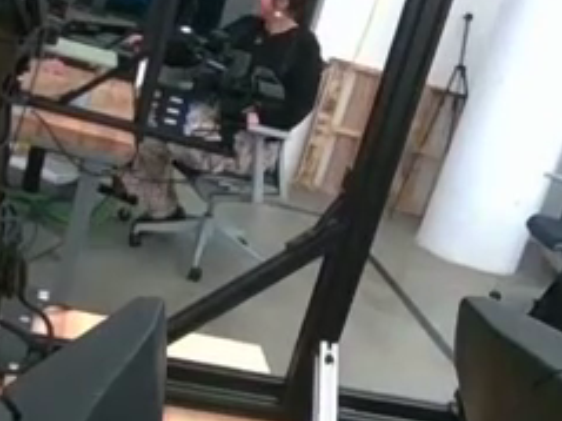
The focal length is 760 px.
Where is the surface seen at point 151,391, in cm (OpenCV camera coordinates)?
(-1.6, 2.2, 9.2)

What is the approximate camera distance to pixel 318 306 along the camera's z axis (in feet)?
2.77

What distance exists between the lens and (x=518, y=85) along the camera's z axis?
3681 millimetres

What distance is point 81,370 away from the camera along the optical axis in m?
0.08

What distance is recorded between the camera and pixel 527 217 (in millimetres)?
3843

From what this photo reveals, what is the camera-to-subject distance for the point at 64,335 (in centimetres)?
87.1

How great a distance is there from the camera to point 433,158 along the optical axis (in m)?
4.04

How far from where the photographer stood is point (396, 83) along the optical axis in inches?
29.14

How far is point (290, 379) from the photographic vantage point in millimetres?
886

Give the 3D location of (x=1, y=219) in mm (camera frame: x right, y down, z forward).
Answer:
(-261, 9, 698)

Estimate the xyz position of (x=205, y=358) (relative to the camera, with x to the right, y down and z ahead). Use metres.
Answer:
(-0.093, 0.182, 0.935)

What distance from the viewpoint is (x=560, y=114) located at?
3.71 meters

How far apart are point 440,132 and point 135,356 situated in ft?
13.20
